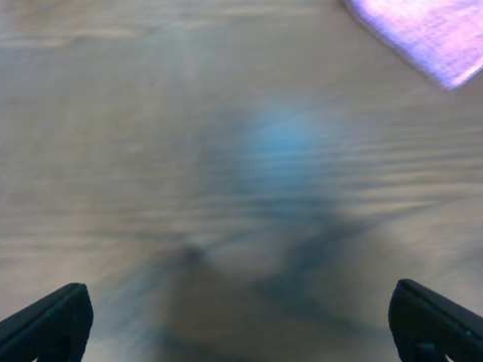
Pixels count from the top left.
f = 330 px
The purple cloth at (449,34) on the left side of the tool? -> no
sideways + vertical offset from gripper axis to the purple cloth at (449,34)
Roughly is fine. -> right 16 cm, up 6 cm
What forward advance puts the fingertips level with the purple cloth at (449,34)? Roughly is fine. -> 19 cm
